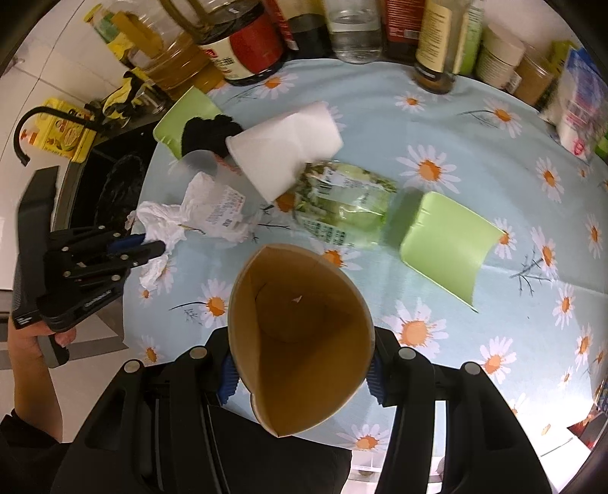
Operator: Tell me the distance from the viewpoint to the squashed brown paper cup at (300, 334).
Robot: approximately 11.6 cm
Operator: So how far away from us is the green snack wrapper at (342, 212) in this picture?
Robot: approximately 18.9 cm
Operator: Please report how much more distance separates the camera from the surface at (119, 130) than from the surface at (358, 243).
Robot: approximately 17.3 cm
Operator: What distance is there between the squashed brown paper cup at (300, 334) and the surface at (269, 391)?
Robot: approximately 3.5 cm
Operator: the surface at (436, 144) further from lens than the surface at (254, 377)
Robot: yes
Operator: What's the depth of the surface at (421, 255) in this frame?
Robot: approximately 16.2 cm
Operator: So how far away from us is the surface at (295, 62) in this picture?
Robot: approximately 24.3 cm
